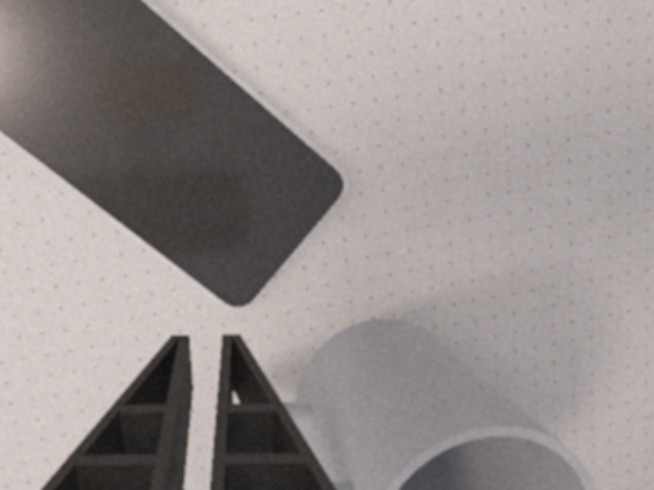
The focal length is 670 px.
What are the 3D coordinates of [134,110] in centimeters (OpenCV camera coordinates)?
(-6.7, -4.7, 22.5)

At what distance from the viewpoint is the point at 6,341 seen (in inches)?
9.39

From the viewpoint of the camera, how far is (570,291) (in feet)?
0.969

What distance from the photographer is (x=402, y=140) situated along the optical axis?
0.262 m

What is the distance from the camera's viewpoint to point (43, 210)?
0.761 ft

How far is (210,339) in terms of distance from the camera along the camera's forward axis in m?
0.259

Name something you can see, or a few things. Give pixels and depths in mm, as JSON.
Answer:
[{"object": "mug", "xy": [411, 415], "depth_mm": 203}]

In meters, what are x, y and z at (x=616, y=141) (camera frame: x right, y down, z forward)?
(0.114, -0.041, 0.285)

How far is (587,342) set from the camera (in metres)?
0.303

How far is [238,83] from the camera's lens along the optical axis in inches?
9.18

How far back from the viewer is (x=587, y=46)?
27.3 cm
